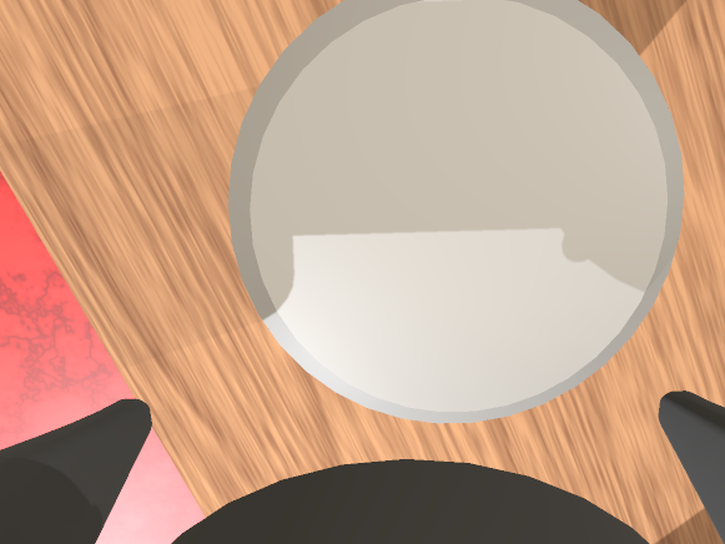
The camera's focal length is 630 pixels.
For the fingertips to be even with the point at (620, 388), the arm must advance 10.0 cm.
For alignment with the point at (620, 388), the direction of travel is right.
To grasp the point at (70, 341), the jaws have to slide left.
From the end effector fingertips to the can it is 4.8 cm.
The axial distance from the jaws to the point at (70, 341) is 10.0 cm.
